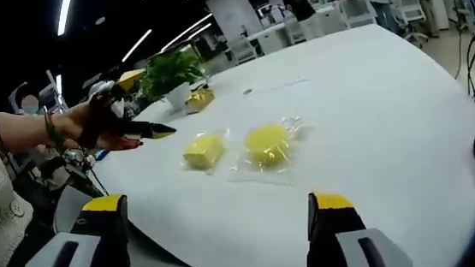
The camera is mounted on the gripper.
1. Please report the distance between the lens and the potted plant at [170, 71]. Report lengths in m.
The camera sees the potted plant at [170, 71] at a depth of 0.936 m.
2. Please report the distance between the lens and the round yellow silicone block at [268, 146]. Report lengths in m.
The camera sees the round yellow silicone block at [268, 146] at a depth of 0.309 m.
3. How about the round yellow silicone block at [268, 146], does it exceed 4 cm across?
Yep
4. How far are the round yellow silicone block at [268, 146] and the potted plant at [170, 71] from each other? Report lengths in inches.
The round yellow silicone block at [268, 146] and the potted plant at [170, 71] sit about 30.5 in from each other.
